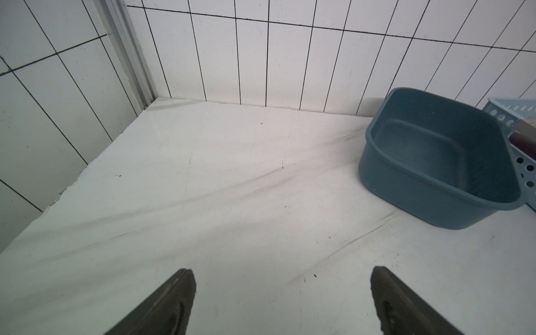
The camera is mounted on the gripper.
[request] Side offset from my fingertips to the dark teal storage box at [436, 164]?
A) left 0.266 metres
B) right 0.266 metres
[reply] B
[request] Determine if the end effector, advanced 0.42 metres along its pointing direction, would still be short of the dark teal storage box.
A) Yes
B) No
[reply] B
